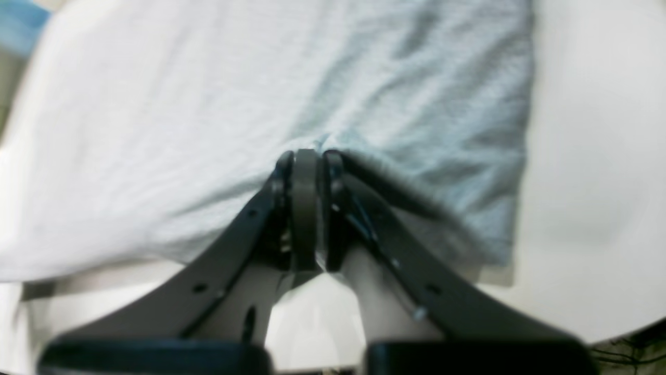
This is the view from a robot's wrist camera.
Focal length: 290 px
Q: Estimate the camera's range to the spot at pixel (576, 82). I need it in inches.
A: 6.5 inches from the camera.
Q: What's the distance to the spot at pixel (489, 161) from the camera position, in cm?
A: 15.8 centimetres.
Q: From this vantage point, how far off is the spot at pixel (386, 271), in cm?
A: Roughly 6.6 centimetres.
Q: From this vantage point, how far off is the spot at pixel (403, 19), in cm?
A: About 20.4 centimetres.
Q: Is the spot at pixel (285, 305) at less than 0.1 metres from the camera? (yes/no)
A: no
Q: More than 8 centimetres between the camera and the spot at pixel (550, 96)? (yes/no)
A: yes
